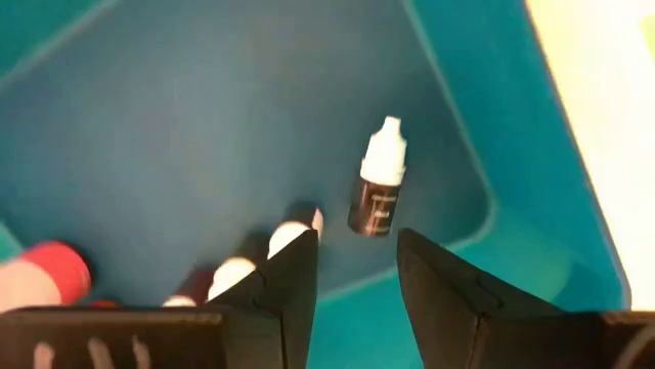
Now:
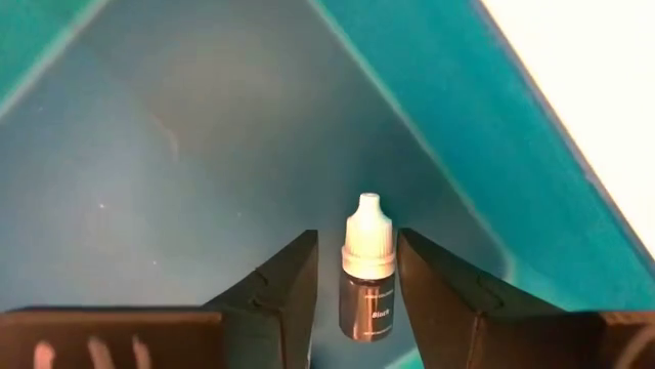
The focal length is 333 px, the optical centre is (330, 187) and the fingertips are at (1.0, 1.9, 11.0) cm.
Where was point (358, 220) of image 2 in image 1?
[378, 138]
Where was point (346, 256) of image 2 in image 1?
[364, 165]
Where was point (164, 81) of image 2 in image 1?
out of view
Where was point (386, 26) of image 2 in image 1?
out of view
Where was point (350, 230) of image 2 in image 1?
[370, 144]
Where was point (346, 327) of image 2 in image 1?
[353, 225]
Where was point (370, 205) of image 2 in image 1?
[393, 125]
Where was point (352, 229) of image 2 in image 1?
[372, 144]
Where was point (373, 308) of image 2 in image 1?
[377, 207]
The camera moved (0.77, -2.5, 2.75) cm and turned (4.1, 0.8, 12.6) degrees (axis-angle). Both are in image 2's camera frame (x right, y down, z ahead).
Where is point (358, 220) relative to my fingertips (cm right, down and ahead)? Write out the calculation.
In image 1: (378, 138)
Lens distortion: small
Corrected for the turn = (378, 138) rotated by (-4.1, -0.8, -12.6) degrees = (364, 153)
Shift in y = 153 − 220 = -67 px
Pixels from centre = 153 − 187 = -34 px
Depth = (focal length × move down − pixels from centre × move ahead) ÷ shift = (333 × (-2.5) − (-34) × 2.75) ÷ (-67) = (-832.5 − (-93.5)) ÷ (-67) = -739 ÷ (-67) = 11.0 cm
Right of the camera = (x − centre x) × depth ÷ focal length = (358 − 330) × 11.0 ÷ 333 = 0.9 cm
Down from the camera = (y − centre y) × depth ÷ focal length = (220 − 187) × 11.0 ÷ 333 = 1.1 cm
Offset = (right, down, depth) − fingertips = (0.9, 1.1, 11.0) − (1.0, 1.9, 11.0) = (-0.1, -0.8, 0.0) cm
Between the fingers? yes
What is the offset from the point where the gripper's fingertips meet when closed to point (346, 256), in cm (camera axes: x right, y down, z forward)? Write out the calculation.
In image 1: (364, 165)
Lens distortion: small
Corrected for the turn = (364, 165) rotated by (-4.1, -0.8, -12.6) degrees = (356, 182)
Shift in y = 182 − 256 = -74 px
Pixels from centre = 182 − 187 = -5 px
Depth = (focal length × move down − pixels from centre × move ahead) ÷ shift = (333 × (-2.5) − (-5) × 2.75) ÷ (-74) = (-832.5 − (-13.75)) ÷ (-74) = -818.75 ÷ (-74) = 11.1 cm
Right of the camera = (x − centre x) × depth ÷ focal length = (346 − 330) × 11.1 ÷ 333 = 0.5 cm
Down from the camera = (y − centre y) × depth ÷ focal length = (256 − 187) × 11.1 ÷ 333 = 2.3 cm
Offset = (right, down, depth) − fingertips = (0.5, 2.3, 11.1) − (1.0, 1.9, 11.0) = (-0.5, 0.4, 0.1) cm
Between the fingers? yes
